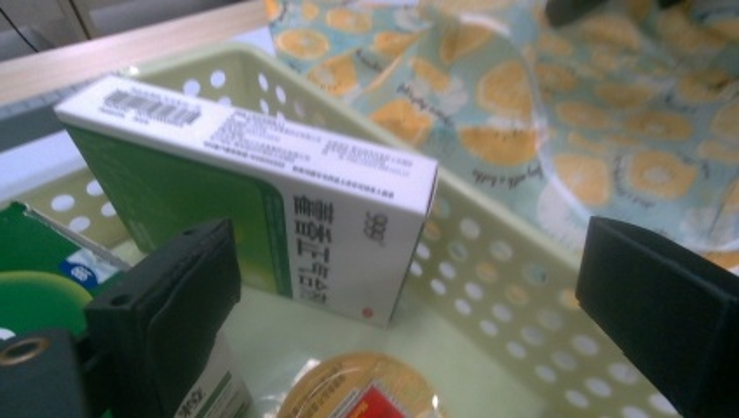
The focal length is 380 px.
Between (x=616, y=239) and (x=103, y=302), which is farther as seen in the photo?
(x=616, y=239)

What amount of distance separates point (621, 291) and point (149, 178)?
0.160 metres

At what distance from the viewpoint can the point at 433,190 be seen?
132 millimetres

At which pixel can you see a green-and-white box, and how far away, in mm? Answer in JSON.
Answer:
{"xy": [262, 209], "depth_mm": 145}

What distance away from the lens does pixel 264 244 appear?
16.2cm

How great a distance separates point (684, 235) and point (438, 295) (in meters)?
0.192

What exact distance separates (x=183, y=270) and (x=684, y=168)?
0.365m

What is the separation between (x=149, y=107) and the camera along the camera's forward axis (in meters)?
0.142

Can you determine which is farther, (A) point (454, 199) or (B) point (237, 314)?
(B) point (237, 314)

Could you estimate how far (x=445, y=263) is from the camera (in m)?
0.176

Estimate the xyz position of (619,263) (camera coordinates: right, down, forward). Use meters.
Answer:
(0.053, 0.012, 0.080)

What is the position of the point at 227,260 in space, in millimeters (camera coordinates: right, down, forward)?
(-33, 12, 87)

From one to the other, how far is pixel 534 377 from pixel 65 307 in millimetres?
181

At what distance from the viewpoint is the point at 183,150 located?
0.133m

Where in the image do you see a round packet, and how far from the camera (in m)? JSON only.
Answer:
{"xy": [366, 392], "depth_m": 0.151}

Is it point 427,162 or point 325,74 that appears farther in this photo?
point 325,74

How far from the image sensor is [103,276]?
0.377 ft

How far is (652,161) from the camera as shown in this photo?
0.302 meters

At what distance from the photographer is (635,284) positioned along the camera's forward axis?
76mm
